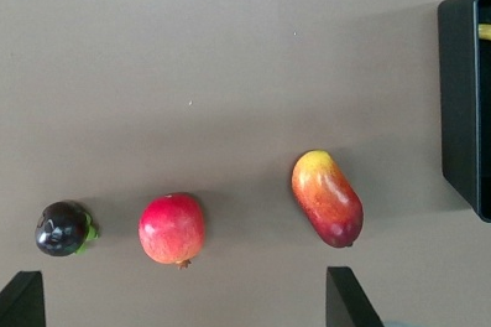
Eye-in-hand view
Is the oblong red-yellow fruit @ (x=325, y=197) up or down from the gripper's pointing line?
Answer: down
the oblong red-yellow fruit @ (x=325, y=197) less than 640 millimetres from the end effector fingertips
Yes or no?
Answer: yes
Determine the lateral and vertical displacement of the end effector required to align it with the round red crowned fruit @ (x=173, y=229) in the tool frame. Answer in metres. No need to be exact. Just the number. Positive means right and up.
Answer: [-0.04, -0.12]
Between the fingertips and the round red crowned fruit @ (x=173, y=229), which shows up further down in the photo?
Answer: the fingertips
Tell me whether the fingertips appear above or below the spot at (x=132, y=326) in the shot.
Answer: above
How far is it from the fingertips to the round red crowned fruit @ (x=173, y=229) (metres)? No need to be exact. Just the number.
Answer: 0.38
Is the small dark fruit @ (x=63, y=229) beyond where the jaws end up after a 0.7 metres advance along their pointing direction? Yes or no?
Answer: no
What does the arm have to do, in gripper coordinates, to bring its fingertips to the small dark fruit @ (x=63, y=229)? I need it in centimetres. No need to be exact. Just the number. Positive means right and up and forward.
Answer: [-17, -12, 37]
